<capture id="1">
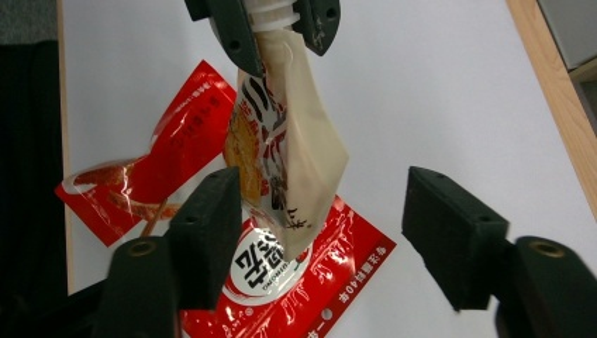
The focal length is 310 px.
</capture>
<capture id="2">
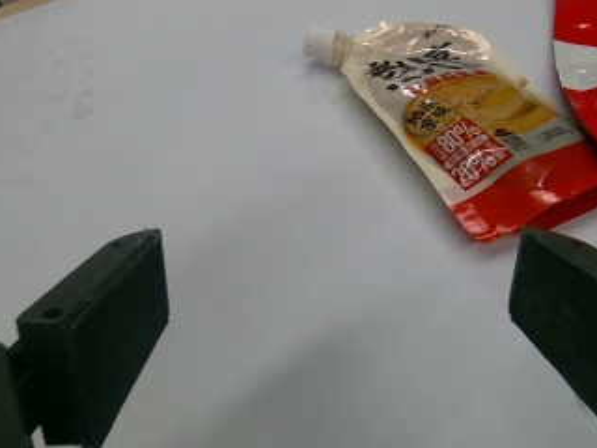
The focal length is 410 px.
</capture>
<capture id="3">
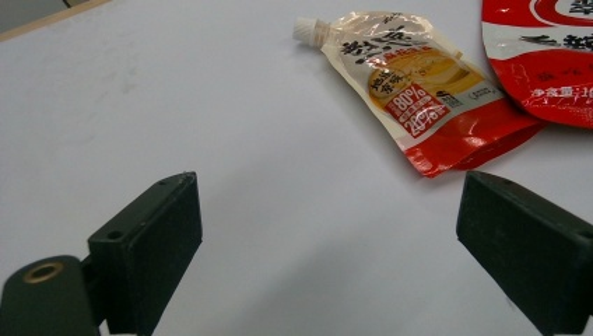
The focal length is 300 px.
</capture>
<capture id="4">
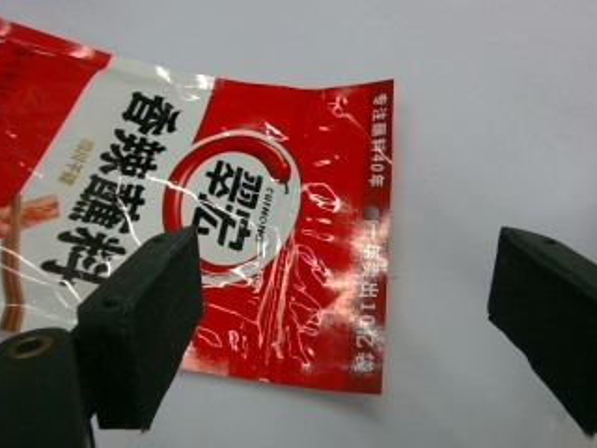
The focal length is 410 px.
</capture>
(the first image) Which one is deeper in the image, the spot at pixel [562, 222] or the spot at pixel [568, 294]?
That's the spot at pixel [562, 222].
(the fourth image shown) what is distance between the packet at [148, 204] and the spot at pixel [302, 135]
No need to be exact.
Best guess: 85 millimeters.
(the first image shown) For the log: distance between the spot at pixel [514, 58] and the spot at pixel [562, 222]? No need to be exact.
It's about 198 millimeters.
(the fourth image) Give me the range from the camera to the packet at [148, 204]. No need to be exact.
I'd say 187 millimeters.
